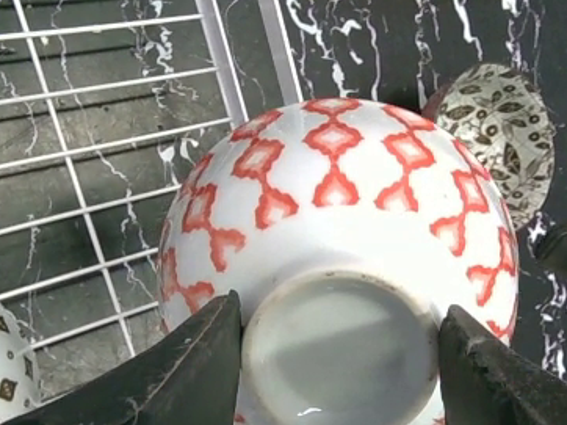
Of the surface at (x=240, y=113) and the surface at (x=486, y=27), the one farther from the camera is the surface at (x=486, y=27).
Between the surface at (x=559, y=60) and the surface at (x=364, y=294), the object deeper in the scene is the surface at (x=559, y=60).
From the lens, the surface at (x=238, y=339) is about 13.0 centimeters away.
The z-distance from the camera to the surface at (x=356, y=132) is 16.1 centimeters.
Relative to the camera, the surface at (x=292, y=137) sits at a depth of 16.4 centimeters.
Taking depth into account, the surface at (x=364, y=294) and the surface at (x=356, y=132) are 4.7 centimeters apart.
